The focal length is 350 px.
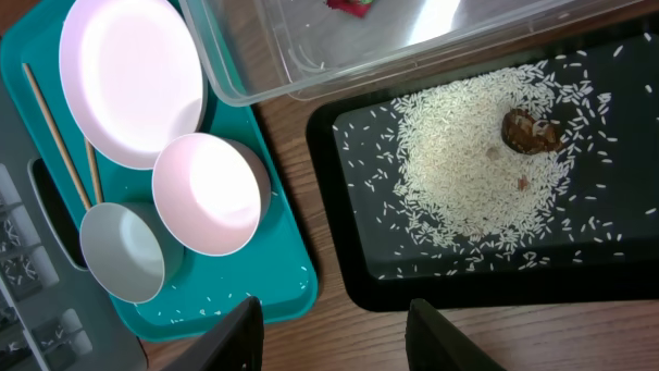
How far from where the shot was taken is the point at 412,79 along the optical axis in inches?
11.41

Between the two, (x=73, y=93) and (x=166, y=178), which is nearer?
(x=166, y=178)

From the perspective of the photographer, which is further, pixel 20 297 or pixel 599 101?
pixel 20 297

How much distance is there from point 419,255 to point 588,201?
0.462ft

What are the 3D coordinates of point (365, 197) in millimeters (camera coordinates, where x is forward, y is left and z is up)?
(329, -34, -11)

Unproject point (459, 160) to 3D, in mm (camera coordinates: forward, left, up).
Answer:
(290, -108, 21)

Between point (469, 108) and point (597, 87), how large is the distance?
8.8cm

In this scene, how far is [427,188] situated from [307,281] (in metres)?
0.161

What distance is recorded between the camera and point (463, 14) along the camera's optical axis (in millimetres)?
265

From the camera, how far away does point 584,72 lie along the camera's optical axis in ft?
0.823

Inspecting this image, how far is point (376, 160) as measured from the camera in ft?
1.040

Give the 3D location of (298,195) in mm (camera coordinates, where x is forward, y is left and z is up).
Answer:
(354, 31, -10)

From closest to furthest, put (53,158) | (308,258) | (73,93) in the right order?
(308,258)
(73,93)
(53,158)

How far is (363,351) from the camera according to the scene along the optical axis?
1.235 feet

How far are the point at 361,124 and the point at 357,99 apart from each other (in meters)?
0.022

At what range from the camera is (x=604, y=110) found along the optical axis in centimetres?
25.2

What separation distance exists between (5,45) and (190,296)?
0.364m

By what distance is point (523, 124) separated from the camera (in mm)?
260

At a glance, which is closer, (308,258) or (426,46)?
(426,46)

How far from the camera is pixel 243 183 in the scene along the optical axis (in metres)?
0.354

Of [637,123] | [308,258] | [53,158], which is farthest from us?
[53,158]

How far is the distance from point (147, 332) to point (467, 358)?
507 millimetres

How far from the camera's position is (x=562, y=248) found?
28.4 centimetres
